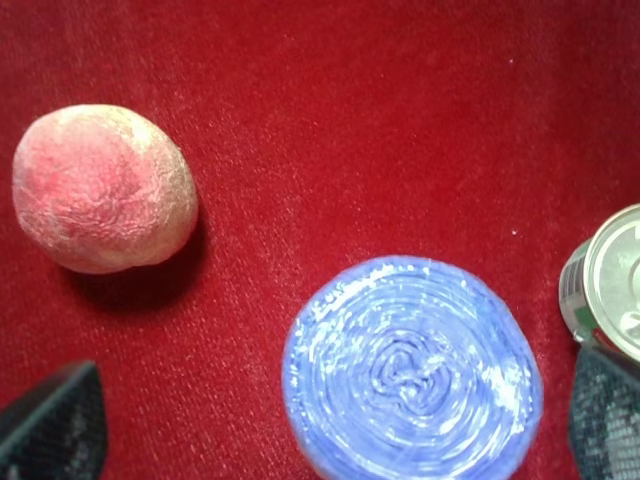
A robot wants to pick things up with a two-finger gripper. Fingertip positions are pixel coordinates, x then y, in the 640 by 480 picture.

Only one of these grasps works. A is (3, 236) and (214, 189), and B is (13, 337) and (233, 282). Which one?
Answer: A

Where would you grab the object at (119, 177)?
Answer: [[20, 270], [189, 124]]

